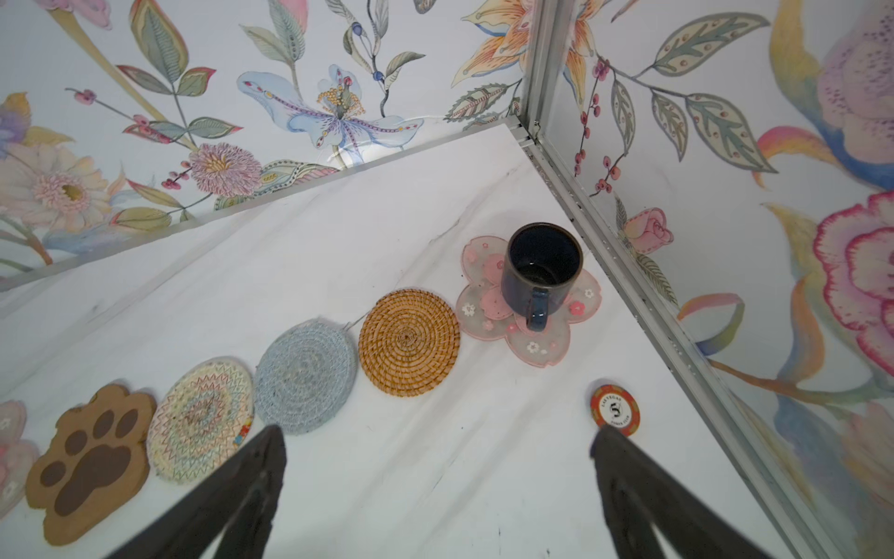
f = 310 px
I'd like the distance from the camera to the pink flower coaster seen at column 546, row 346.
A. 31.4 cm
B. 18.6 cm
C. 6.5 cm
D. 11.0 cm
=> A
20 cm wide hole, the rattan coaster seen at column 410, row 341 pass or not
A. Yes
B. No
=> A
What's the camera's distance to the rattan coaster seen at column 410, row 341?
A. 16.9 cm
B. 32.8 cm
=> B
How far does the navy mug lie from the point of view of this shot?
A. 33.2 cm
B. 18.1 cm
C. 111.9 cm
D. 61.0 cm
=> A
